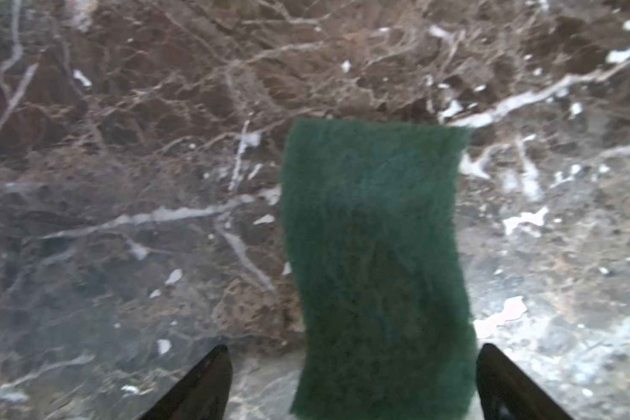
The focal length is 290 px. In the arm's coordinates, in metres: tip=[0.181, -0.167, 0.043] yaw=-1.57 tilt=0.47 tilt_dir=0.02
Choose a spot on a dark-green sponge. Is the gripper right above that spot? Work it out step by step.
Dark-green sponge: pixel (368, 176)
Where the gripper would land: (348, 341)
Gap right in the image ~ 0.008 m
Gap up in the image ~ 0.058 m
Image right, in the arm's axes = (cos(yaw), sin(yaw)) = (cos(-1.57), sin(-1.57)) = (0.001, -1.000)
Image up, in the arm's axes = (-sin(yaw), cos(yaw)) = (1.000, 0.001)
Move = gap right * image right + gap up * image up = 0.008 * (0.001, -1.000) + 0.058 * (1.000, 0.001) = (0.058, -0.008) m
New position = tip + move = (0.181, -0.167) + (0.058, -0.008) = (0.239, -0.175) m
Length of the move = sqrt(0.058**2 + (-0.008)**2) = 0.059 m
Lined up (within 0.02 m)? 0.059 >= 0.02, so no
